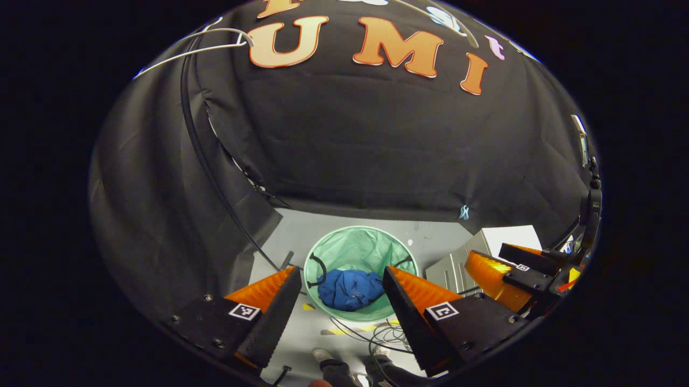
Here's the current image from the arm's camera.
For the point at (286,215) versus the point at (226,106), the deeper object is the point at (286,215).
Of the pair the point at (354,76) and the point at (469,127), the one farther out is the point at (469,127).
The point at (244,264) is at a depth of 36.8 inches.
From the lens, the point at (390,172) is about 34.7 inches away.
